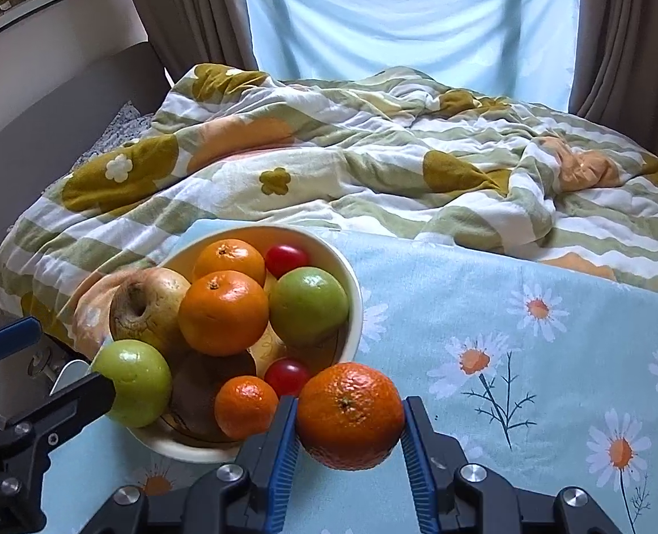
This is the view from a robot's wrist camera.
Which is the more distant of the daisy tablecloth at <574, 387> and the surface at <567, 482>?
daisy tablecloth at <574, 387>

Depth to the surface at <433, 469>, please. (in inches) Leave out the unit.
3

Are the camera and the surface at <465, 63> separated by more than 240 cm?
nope

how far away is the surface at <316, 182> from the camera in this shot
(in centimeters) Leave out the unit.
69

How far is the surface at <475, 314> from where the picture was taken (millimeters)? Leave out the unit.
246

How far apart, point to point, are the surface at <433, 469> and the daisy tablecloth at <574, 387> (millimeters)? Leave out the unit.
193

